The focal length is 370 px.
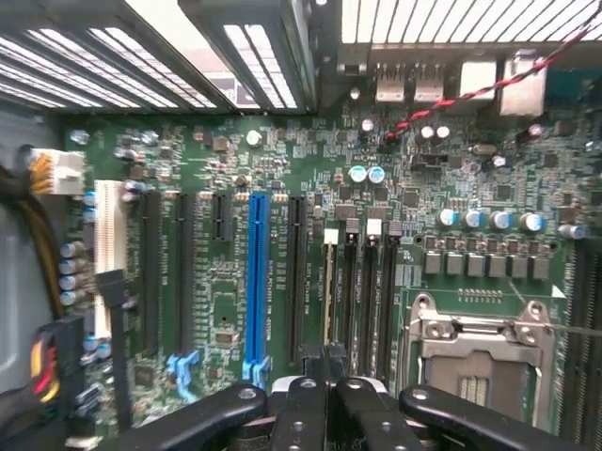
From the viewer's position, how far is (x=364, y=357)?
0.643 feet

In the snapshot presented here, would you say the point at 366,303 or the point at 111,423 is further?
the point at 111,423

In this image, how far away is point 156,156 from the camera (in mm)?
205

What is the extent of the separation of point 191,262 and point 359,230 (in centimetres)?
9.3

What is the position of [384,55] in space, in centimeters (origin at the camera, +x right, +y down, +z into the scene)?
(3.7, -7.7, 16.2)

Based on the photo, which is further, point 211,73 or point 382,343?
point 382,343

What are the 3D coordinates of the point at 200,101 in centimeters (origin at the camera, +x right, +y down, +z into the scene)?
(-4.8, -6.2, 17.8)

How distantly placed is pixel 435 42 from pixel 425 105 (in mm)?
32

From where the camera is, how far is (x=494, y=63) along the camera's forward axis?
0.16 meters

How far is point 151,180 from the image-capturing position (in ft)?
0.68

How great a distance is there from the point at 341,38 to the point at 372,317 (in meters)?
0.13

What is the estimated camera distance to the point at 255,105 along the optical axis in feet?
0.60

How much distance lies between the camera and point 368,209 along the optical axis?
18.9 cm

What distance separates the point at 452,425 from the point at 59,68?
172mm

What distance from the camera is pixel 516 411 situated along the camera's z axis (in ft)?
0.62

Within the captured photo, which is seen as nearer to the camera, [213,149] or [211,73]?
[211,73]

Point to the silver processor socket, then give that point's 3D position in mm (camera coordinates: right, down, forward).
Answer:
[480,351], at (93, 63, 189)

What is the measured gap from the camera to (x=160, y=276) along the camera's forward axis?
208 mm
